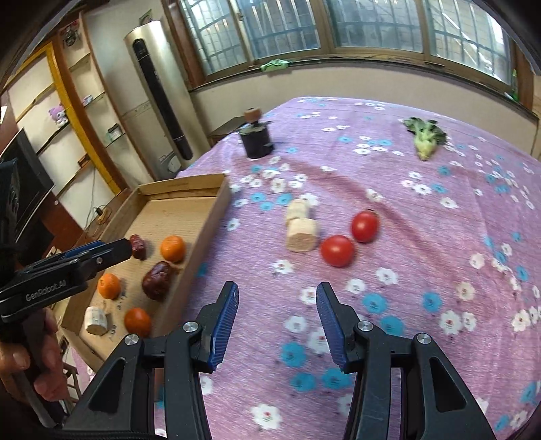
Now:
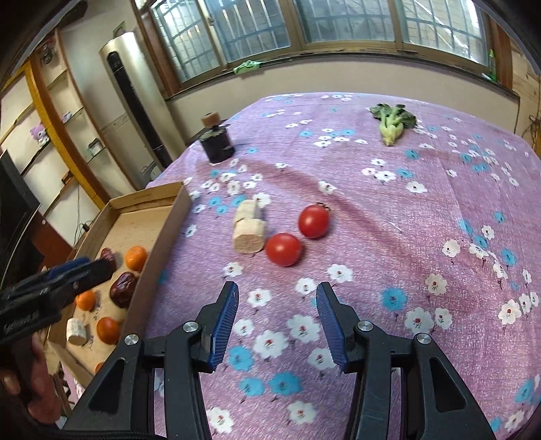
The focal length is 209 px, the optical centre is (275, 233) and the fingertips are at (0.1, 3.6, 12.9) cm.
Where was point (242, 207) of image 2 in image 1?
[294, 207]
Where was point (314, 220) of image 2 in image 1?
[366, 225]
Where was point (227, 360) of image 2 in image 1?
[279, 357]
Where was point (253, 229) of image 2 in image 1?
[309, 229]
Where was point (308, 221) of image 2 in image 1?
[361, 226]
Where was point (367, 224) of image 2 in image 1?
[410, 233]
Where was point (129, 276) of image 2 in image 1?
[165, 266]
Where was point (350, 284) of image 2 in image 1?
[395, 286]
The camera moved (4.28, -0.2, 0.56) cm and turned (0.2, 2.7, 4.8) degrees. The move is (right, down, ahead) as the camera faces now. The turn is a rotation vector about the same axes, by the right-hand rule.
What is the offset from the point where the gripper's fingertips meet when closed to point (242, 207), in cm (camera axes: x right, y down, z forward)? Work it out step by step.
Match in image 1: (294, 207)
Lens distortion: small
Without the rotation = (294, 207) rotated by (-0.2, -2.7, -4.8) degrees = (282, 207)
Disparity in x = 282 - 242 = 40 px
Pixels from centre = 282 - 275 = 7 px
Depth = (focal length · move right - pixels from centre · move ahead) / disparity = (209 · 4.28 - 7 · 0.56) / 40 = (894.52 - 3.92) / 40 = 890.6 / 40 = 22.3 cm
Right of the camera = (x - centre x) · depth / focal length = (242 - 275) · 22.3 / 209 = -3.5 cm
Down from the camera = (y - centre y) · depth / focal length = (207 - 233) · 22.3 / 209 = -2.8 cm
Offset = (right, down, depth) - fingertips = (-3.5, -2.8, 22.3) - (0.1, 3.6, 12.9) = (-3.6, -6.4, 9.4) cm
If I closed now, would that point be between the fingertips? no
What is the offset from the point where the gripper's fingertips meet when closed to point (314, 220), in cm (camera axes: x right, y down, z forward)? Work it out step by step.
Match in image 1: (366, 225)
Lens distortion: too large to triangulate
Depth by eye ≈ 18.6 cm
Right of the camera = (x - centre x) · depth / focal length = (314 - 275) · 18.6 / 209 = 3.5 cm
Down from the camera = (y - centre y) · depth / focal length = (220 - 233) · 18.6 / 209 = -1.2 cm
Offset = (right, down, depth) - fingertips = (3.5, -1.2, 18.6) - (0.1, 3.6, 12.9) = (3.4, -4.8, 5.7) cm
If I closed now, would that point be between the fingertips? no
